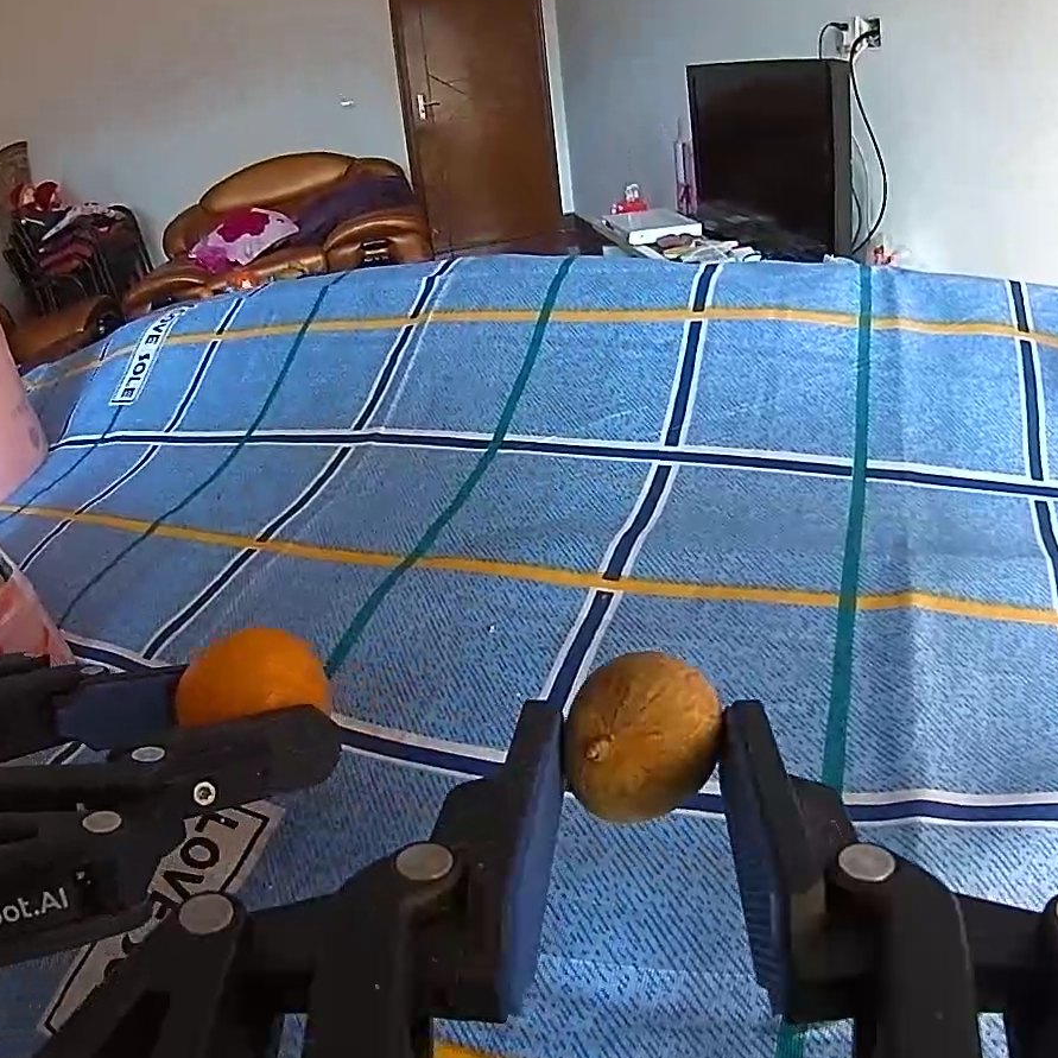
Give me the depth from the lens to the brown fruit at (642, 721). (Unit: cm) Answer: That's 10.8 centimeters.
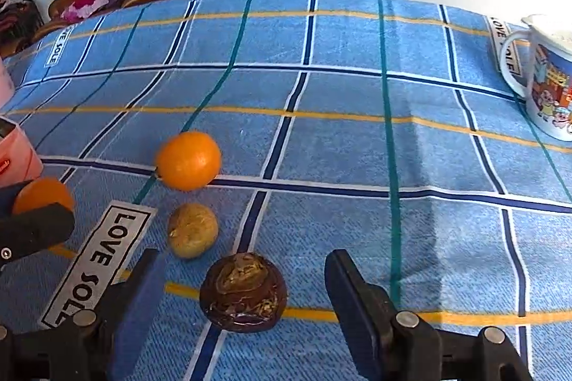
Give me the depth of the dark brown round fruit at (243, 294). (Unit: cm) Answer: That's 12.3 centimeters.
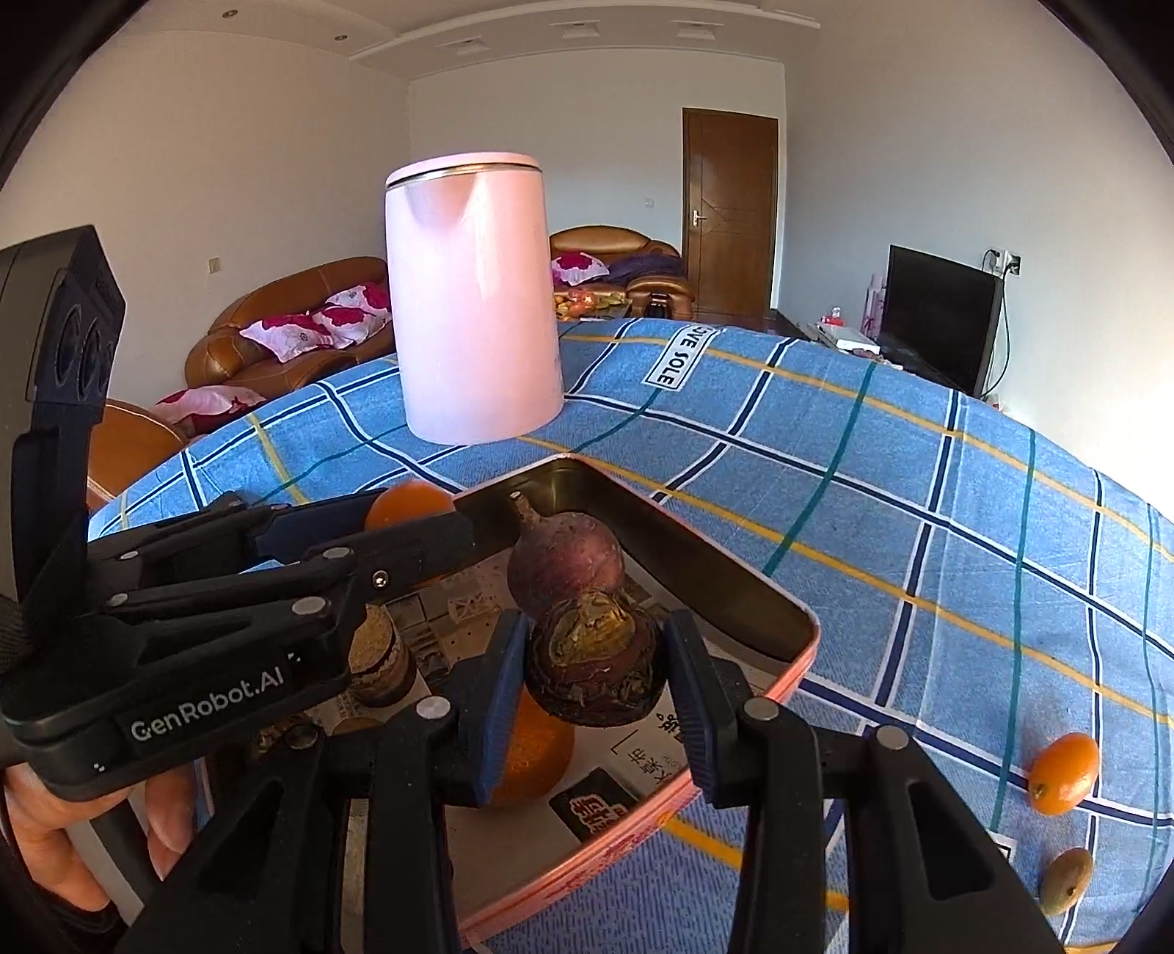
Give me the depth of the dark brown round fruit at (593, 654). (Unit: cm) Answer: That's 10.4 centimeters.
